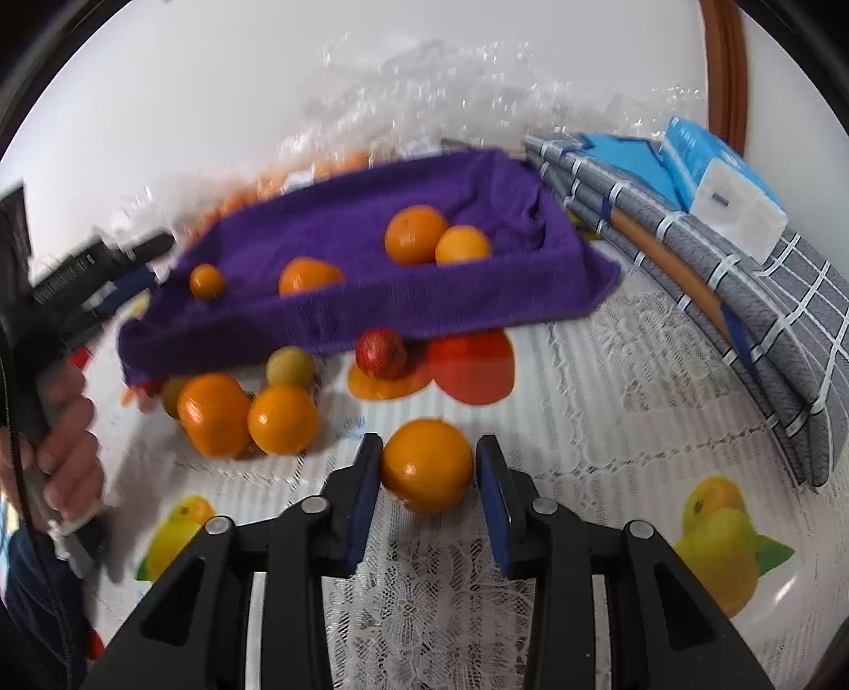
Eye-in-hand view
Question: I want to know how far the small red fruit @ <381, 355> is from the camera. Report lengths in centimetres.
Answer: Approximately 14.8 centimetres.

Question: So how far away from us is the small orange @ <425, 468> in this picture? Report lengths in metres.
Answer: Approximately 0.099 metres.

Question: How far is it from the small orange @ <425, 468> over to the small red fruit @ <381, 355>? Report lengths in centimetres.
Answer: Approximately 6.4 centimetres.

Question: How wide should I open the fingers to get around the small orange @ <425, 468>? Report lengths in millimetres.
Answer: Approximately 30 millimetres.

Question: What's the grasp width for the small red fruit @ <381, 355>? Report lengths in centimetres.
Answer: Approximately 2.4 centimetres.

